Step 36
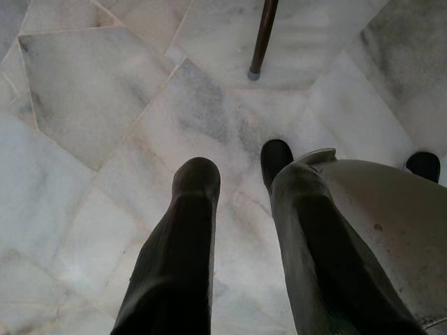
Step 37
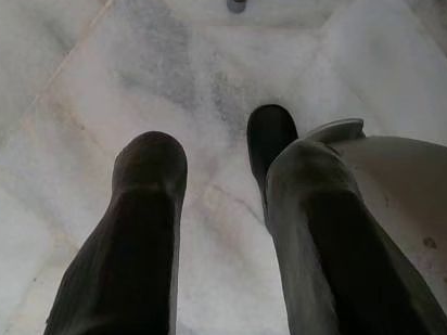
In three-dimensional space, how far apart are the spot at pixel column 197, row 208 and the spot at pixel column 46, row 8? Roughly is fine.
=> approximately 36 cm
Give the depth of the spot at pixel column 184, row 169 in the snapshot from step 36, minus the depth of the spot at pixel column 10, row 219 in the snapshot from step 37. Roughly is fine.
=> -55 cm
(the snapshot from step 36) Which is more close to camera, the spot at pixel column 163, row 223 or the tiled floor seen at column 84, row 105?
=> the spot at pixel column 163, row 223
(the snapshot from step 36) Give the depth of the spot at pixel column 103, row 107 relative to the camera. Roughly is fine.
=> approximately 64 cm
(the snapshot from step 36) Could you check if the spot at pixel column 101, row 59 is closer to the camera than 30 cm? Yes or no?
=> no
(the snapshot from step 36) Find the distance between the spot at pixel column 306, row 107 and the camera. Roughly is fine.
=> approximately 61 cm
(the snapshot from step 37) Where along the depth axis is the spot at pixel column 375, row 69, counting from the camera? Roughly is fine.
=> approximately 62 cm
